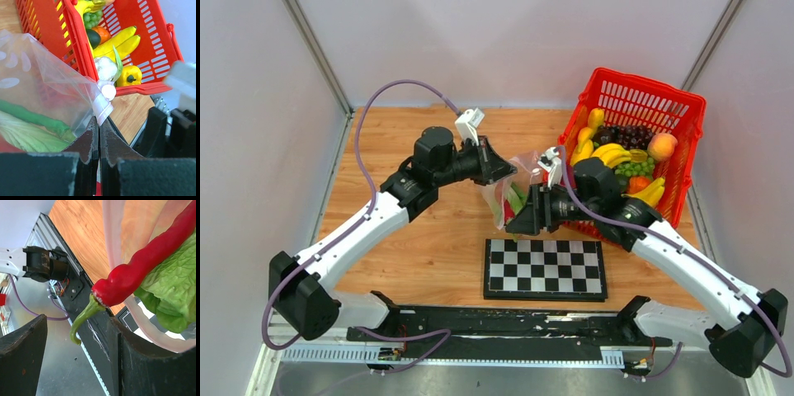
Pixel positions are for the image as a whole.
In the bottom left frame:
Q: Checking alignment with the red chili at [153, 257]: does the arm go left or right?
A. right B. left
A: A
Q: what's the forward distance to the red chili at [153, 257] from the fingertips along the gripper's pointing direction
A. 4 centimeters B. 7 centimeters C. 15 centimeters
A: A
